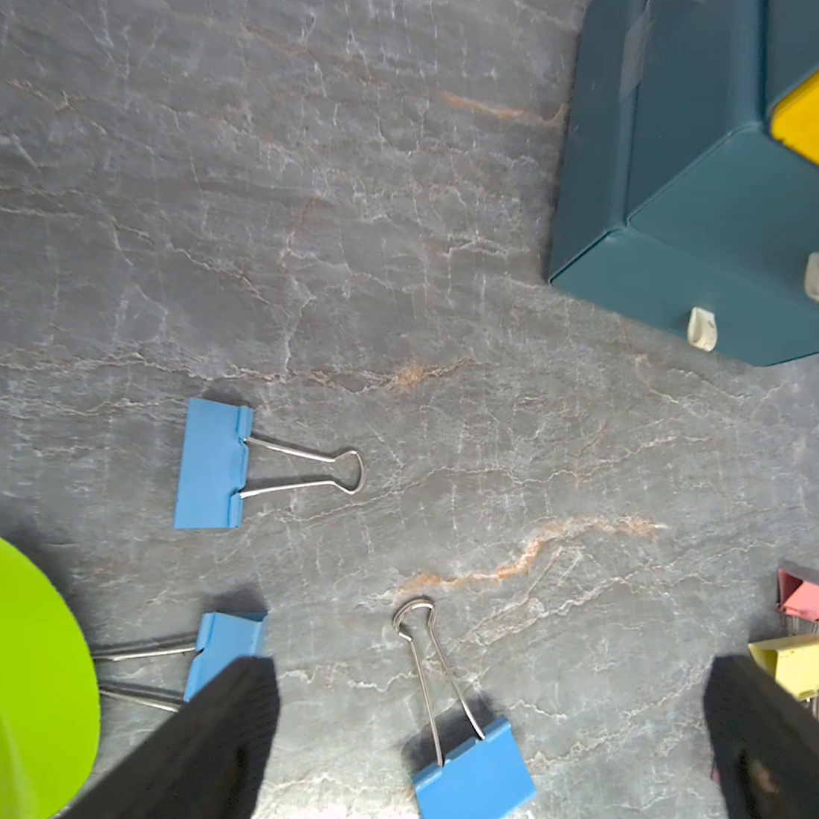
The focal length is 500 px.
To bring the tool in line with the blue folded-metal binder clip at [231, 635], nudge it left.
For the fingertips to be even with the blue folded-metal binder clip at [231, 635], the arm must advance 3 inches.
